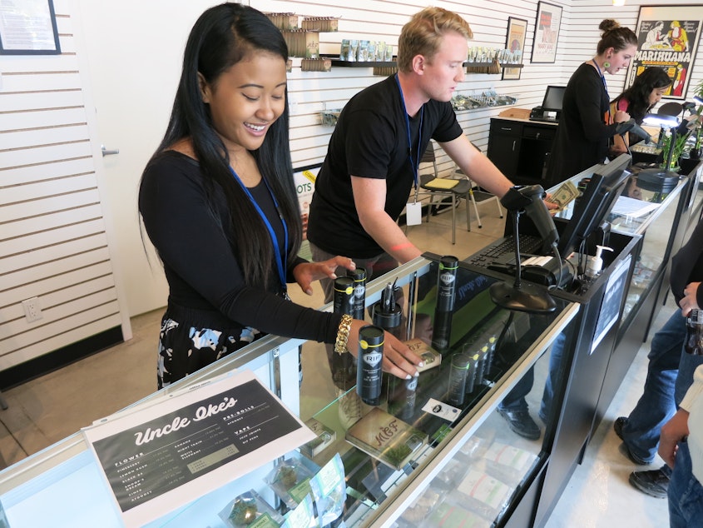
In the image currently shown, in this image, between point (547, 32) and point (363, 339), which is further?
point (547, 32)

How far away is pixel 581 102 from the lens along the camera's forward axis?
3365 mm

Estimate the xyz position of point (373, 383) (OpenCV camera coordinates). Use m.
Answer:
(0.05, 0.27, 1.12)

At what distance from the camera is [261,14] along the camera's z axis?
1155mm

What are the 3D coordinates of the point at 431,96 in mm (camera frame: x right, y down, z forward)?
(304, -638, 1911)

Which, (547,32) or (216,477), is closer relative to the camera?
(216,477)

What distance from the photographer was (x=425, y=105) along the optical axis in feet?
6.64

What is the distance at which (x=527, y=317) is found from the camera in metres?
1.44

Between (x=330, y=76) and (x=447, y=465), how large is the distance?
3850 millimetres

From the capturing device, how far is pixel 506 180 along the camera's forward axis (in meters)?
2.21

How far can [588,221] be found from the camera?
1.59 m

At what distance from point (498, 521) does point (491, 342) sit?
560mm

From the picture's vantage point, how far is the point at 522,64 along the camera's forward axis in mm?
7000

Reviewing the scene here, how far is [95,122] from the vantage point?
2891 mm

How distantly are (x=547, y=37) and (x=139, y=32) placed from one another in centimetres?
710

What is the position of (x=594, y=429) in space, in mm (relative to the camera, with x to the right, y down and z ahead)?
(1191, 809, 2463)

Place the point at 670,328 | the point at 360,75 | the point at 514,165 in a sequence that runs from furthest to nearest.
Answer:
the point at 514,165, the point at 360,75, the point at 670,328

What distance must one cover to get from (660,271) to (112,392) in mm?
3428

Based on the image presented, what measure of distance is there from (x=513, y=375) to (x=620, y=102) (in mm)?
3756

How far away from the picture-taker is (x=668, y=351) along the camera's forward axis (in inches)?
84.7

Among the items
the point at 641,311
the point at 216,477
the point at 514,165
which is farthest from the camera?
the point at 514,165

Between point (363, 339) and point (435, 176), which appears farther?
point (435, 176)

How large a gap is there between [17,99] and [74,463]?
8.14ft
